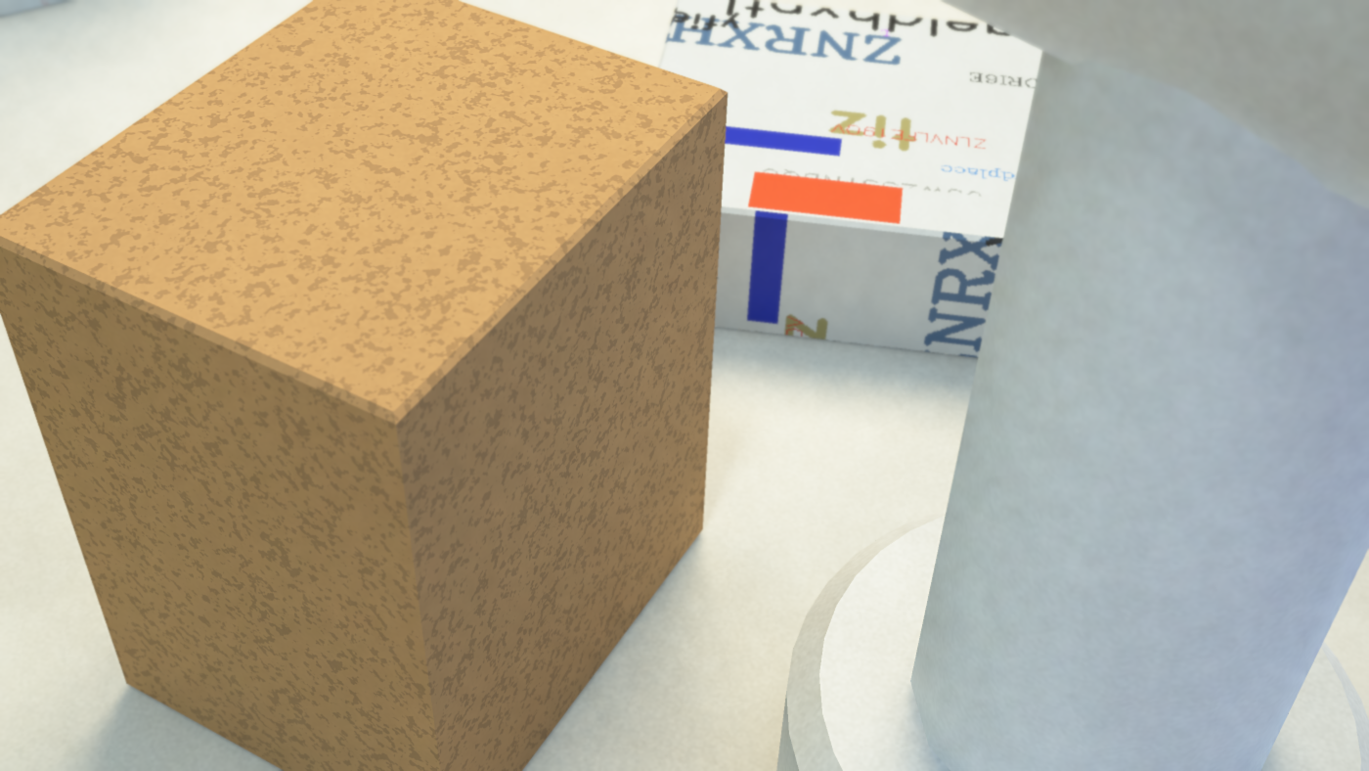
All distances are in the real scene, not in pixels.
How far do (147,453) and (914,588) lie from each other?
0.102 m

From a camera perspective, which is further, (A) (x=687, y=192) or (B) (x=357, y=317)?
(A) (x=687, y=192)

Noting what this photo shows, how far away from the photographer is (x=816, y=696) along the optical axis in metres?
0.211

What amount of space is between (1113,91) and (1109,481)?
0.133 feet

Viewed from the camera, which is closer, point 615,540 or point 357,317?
point 357,317

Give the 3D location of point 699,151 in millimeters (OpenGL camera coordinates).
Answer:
(2, 31, -215)

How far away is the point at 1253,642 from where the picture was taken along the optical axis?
0.553ft

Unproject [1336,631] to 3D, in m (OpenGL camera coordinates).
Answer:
(0.106, -0.040, -0.265)

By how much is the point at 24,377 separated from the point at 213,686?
55 millimetres

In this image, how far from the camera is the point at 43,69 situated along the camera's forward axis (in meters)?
0.372

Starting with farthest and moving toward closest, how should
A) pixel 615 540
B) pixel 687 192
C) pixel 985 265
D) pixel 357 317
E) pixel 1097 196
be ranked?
pixel 985 265 > pixel 615 540 > pixel 687 192 > pixel 357 317 > pixel 1097 196

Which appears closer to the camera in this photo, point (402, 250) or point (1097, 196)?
point (1097, 196)

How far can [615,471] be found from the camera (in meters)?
0.230

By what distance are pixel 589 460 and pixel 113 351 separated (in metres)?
0.063

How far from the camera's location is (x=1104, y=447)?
15.5 cm

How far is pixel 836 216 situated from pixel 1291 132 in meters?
0.173

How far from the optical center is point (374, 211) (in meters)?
0.194

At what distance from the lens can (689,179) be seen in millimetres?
215

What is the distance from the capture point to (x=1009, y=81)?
32.8 centimetres

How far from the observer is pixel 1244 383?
0.469 ft

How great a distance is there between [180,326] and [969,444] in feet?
0.287

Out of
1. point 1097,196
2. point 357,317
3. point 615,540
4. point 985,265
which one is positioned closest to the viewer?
point 1097,196

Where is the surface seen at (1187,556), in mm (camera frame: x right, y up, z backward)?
(49, -17, -159)
